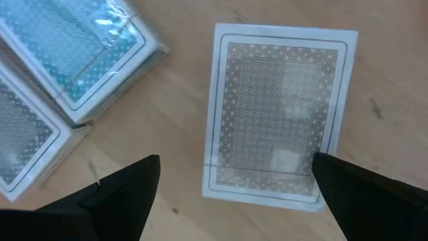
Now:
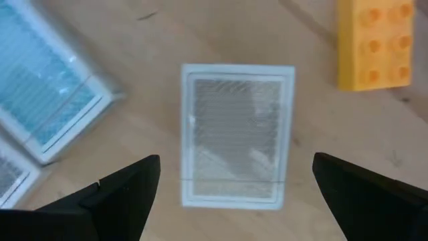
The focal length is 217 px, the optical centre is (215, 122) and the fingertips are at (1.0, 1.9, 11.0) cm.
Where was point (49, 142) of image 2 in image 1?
[83, 98]
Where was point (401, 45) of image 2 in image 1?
out of view
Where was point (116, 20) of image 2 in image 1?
out of view
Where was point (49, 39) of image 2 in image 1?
out of view
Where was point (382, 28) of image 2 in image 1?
out of view
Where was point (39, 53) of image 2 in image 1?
out of view
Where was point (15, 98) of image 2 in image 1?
[51, 43]
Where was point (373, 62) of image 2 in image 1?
out of view
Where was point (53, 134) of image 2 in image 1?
[88, 88]
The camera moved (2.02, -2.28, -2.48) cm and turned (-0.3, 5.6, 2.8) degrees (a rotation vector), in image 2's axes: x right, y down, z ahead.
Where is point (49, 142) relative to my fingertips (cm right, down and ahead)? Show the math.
Same point in image 1: (83, 98)
Lens distortion: small
Corrected for the turn = (83, 98) rotated by (0.3, -5.6, -2.8) degrees = (51, 103)
Shift in y = 103 - 142 = -39 px
Pixels from centre = 103 - 122 = -19 px
Depth = (focal length * move down - pixels from centre * move ahead) / shift = (217 * (-2.28) - (-19) * (-2.48)) / (-39) = (-494.76 - 47.12) / (-39) = -541.88 / (-39) = 13.9 cm
Right of the camera ~ -10.8 cm
Down from the camera ~ 1.3 cm
Offset = (right, down, depth) - fingertips = (-10.8, 1.3, 13.9) - (1.0, 1.9, 11.0) = (-11.8, -0.6, 2.9) cm
Would the fingertips close on that exact spot? no
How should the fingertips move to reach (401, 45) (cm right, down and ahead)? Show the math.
Same point in image 1: out of view, so can't triangulate
Estimated depth ~ 12.1 cm
Right of the camera ~ 10.5 cm
Down from the camera ~ -4.4 cm
Offset = (right, down, depth) - fingertips = (10.5, -4.4, 12.1) - (1.0, 1.9, 11.0) = (9.5, -6.3, 1.1) cm
Would the fingertips close on that exact spot? no
